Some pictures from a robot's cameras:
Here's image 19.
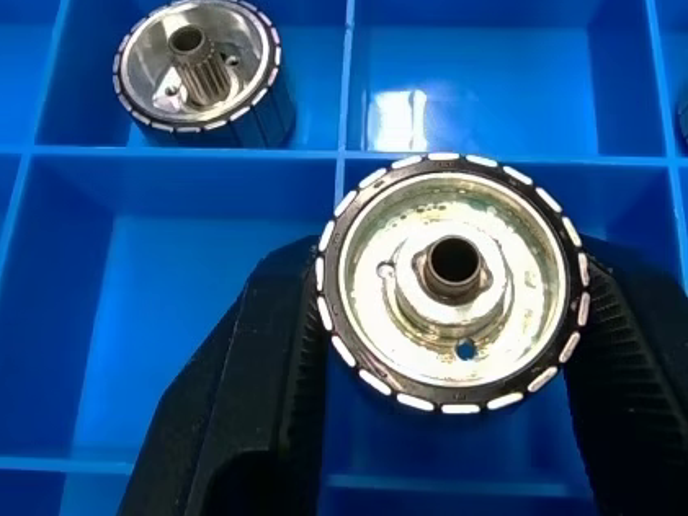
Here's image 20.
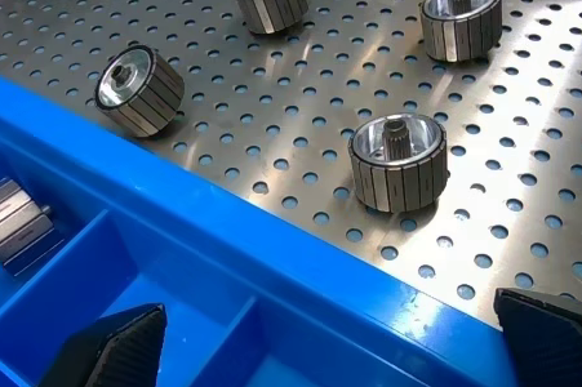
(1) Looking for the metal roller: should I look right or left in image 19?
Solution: right
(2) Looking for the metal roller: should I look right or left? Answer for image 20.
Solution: right
